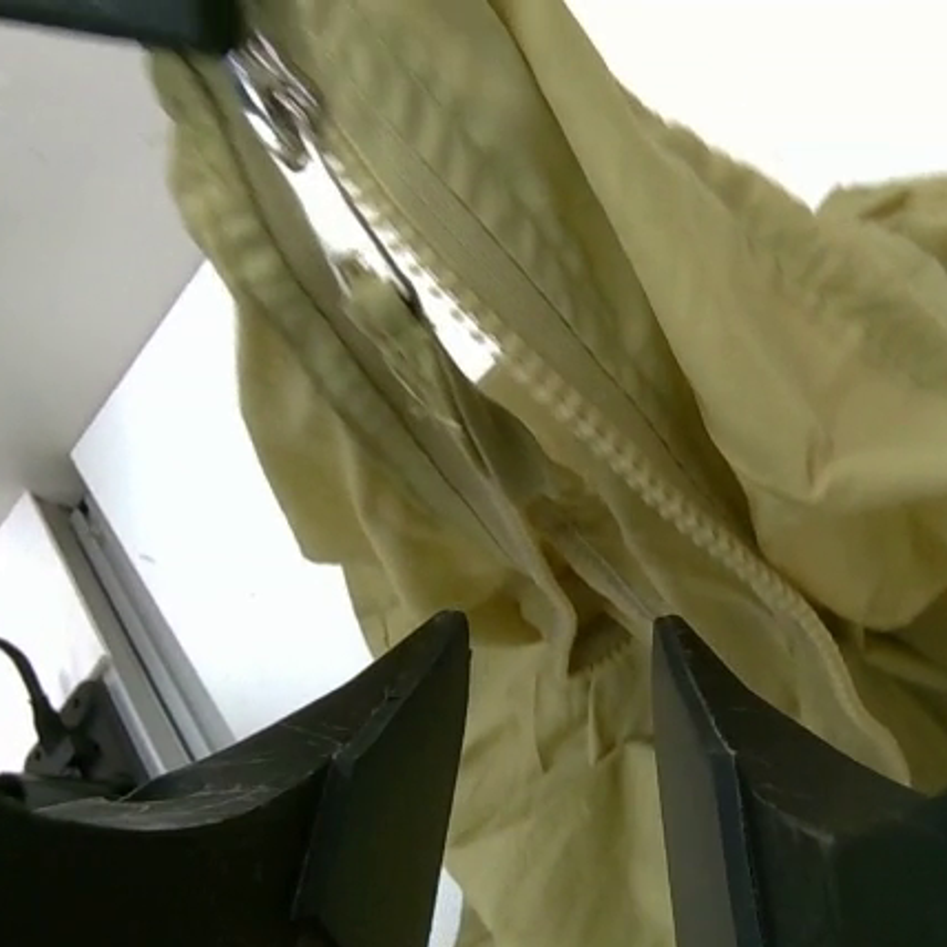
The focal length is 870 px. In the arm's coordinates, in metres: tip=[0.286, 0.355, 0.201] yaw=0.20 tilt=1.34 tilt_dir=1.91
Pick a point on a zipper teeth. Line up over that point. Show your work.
Zipper teeth: pixel (386, 222)
Spot straight below the gripper: (844, 778)
Error right in the picture ≈ 0.018 m (measured in the arm's xy plane; from this camera angle, the point appears left of the landing spot)
Error up in the picture ≈ 0.029 m
Picture right, in the arm's axes = (cos(yaw), sin(yaw)) = (cos(0.20), sin(0.20)) = (0.980, 0.199)
Picture up, in the arm's axes = (-sin(yaw), cos(yaw)) = (-0.199, 0.980)
Move = error right * picture right + error up * picture up = 0.018 * (0.980, 0.199) + 0.029 * (-0.199, 0.980) = (0.012, 0.032) m
Goal = tip + move = (0.286, 0.355) + (0.012, 0.032) = (0.298, 0.387) m
Length of the move = sqrt(0.012^2 + 0.032^2) = 0.034 m
Lined up before the move (within 0.02 m)? 0.034 >= 0.02, so no
